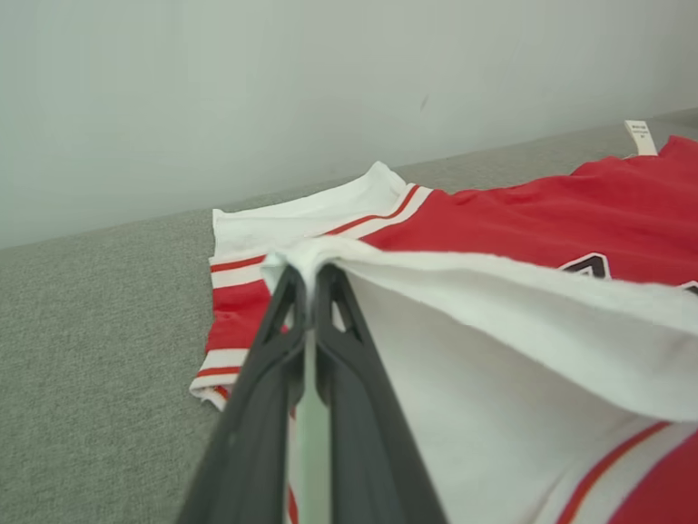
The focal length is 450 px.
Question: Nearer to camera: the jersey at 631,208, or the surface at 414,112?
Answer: The jersey at 631,208.

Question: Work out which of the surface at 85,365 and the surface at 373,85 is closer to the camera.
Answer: The surface at 85,365.

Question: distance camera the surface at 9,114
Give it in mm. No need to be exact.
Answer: 335 mm.

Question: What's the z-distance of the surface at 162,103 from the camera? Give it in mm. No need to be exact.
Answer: 384 mm.

